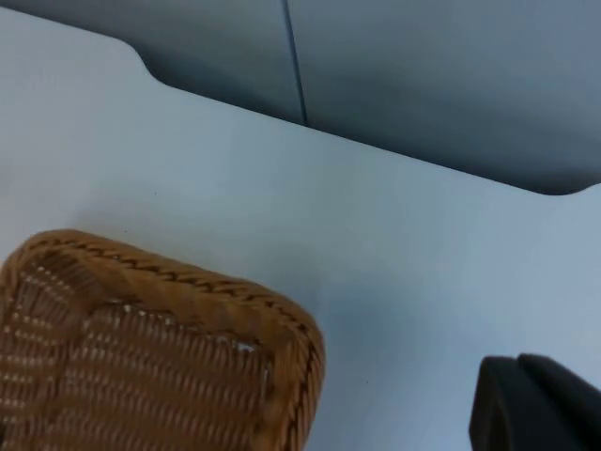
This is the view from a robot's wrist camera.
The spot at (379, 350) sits 42.4 centimeters from the camera.
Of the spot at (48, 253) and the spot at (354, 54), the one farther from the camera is the spot at (354, 54).
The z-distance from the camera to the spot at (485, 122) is 50.6 centimeters.
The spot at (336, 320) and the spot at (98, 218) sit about 21.3 centimeters from each other.
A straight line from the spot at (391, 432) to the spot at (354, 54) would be 30.3 centimeters long.
